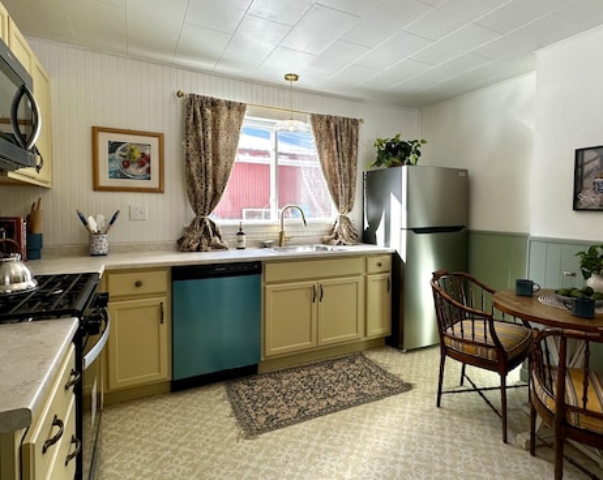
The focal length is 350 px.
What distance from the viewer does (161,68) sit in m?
2.84

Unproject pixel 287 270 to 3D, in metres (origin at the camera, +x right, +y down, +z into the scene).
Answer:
(-0.10, 0.23, 2.78)

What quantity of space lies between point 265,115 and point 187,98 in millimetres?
743

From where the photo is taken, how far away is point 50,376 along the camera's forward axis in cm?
88

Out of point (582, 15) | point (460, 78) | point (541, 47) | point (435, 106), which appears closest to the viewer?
point (582, 15)

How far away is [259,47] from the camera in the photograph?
2.50 m

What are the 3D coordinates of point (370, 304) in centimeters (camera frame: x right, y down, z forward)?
(63, 57, 317)

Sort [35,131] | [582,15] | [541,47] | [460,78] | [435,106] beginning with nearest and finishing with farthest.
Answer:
[35,131]
[582,15]
[541,47]
[460,78]
[435,106]

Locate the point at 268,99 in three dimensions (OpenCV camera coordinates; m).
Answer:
(-0.31, -1.36, 3.28)

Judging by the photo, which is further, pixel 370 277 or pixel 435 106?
pixel 435 106

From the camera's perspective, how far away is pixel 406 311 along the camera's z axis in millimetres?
3176

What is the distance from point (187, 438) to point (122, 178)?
1.94 metres

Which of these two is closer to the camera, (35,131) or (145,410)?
(35,131)

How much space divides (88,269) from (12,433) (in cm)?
157

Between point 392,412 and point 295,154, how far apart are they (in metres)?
2.43

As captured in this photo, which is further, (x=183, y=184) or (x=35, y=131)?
(x=183, y=184)

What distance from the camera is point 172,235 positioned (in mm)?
3018

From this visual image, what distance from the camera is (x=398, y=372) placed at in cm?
282

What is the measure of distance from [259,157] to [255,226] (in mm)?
678

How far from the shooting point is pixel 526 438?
6.40 feet

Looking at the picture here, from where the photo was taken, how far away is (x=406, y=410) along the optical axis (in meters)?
2.29

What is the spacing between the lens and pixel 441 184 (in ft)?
10.5

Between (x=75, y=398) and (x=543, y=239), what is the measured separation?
296 cm
